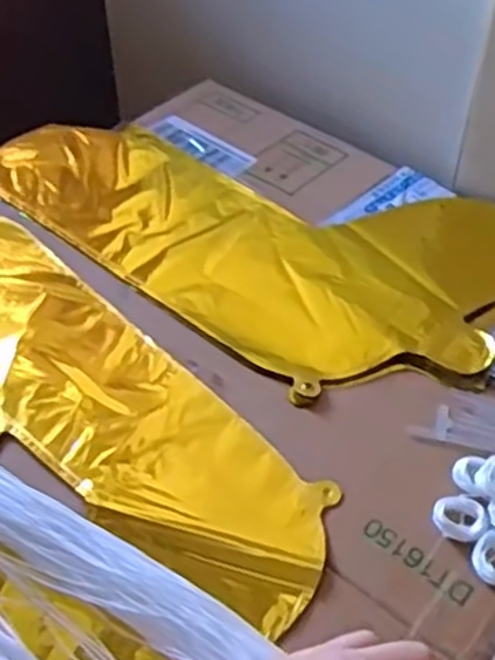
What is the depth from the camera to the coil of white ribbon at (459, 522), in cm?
44.8
